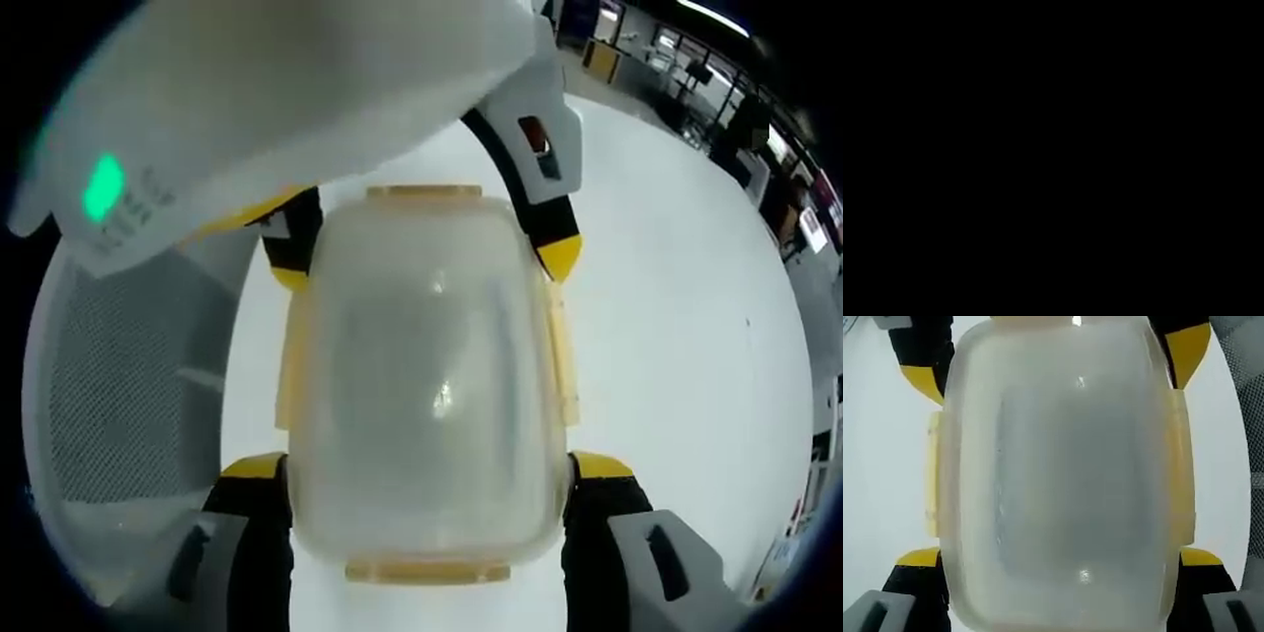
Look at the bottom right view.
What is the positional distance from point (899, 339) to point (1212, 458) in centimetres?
20.5

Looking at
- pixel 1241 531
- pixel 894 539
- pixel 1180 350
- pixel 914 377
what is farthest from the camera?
pixel 894 539

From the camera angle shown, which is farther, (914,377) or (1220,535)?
(1220,535)

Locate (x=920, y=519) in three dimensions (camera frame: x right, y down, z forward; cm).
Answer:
(-13.0, 4.8, 17.8)

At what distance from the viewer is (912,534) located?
181 millimetres

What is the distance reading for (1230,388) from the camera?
12.5 cm

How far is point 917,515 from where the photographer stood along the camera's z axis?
0.588ft

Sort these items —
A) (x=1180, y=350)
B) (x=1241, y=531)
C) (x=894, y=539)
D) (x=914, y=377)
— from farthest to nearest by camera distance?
(x=894, y=539) > (x=1241, y=531) > (x=914, y=377) > (x=1180, y=350)

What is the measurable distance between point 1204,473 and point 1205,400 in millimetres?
58

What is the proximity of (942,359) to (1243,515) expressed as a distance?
22.6 cm

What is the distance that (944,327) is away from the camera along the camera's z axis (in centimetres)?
7.0

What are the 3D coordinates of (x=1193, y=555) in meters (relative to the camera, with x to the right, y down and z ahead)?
(0.063, 0.040, 0.079)

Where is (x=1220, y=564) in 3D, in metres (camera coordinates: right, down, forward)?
(0.074, 0.044, 0.069)

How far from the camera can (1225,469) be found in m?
0.125

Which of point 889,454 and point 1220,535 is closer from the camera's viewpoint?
point 1220,535

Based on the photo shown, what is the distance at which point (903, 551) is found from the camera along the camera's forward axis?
184mm

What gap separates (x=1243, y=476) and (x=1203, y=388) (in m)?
0.079

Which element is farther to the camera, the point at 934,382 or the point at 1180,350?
the point at 934,382

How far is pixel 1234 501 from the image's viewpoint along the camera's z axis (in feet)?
0.400

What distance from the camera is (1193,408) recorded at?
133 mm

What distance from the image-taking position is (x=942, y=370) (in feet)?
0.282

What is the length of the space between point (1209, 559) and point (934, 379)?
157 millimetres

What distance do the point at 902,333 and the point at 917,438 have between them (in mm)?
147
